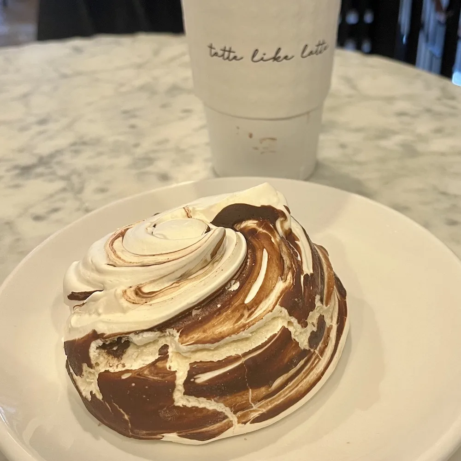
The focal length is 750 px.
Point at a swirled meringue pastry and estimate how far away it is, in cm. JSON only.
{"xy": [204, 320], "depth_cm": 28.1}
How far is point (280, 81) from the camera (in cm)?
37.0
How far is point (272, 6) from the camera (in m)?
0.34
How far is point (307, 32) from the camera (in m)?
0.35
